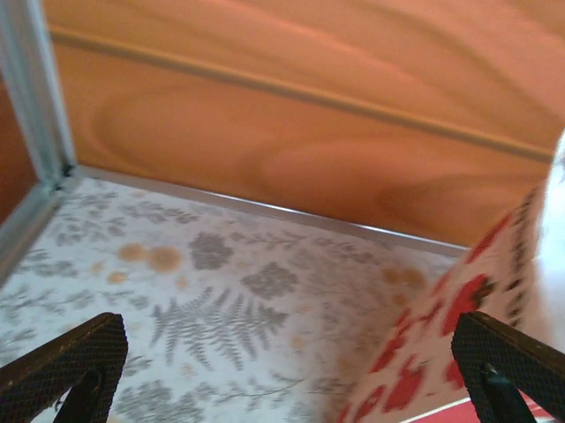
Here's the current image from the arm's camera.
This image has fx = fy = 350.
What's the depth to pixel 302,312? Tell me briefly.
427 mm, roughly.
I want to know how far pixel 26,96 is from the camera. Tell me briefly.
Around 423 mm.
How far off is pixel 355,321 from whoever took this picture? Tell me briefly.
Somewhere near 436 mm.
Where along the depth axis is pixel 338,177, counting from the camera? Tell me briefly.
Somewhere near 527 mm.
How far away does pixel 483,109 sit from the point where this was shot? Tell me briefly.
Estimated at 443 mm.
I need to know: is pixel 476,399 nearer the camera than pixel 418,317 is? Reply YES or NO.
YES
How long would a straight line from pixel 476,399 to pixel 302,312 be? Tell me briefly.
~353 mm
